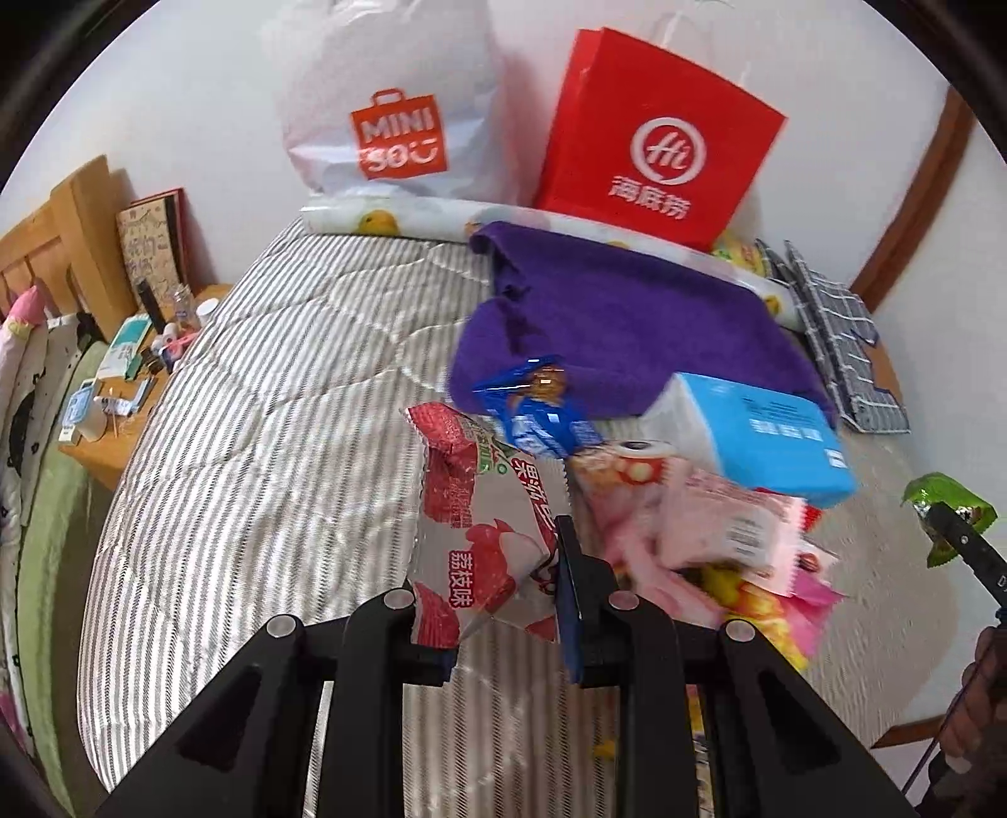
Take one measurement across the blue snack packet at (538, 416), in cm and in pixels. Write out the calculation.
Physical size ≈ 5.8 cm
Edge pixels: (512, 368), (561, 458)
Apparent size = √((561 - 512)² + (458 - 368)²) = 102 px
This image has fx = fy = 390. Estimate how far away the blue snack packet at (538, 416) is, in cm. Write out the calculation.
Distance = focal length × physical size / apparent size = 390 × 5.8 / 102 = 22.2 cm
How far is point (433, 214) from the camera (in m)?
0.332
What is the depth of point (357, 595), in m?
0.157
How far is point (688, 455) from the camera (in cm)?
20.4
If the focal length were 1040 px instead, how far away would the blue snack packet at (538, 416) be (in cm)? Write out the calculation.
Distance = focal length × physical size / apparent size = 1040 × 5.8 / 102 = 59.1 cm
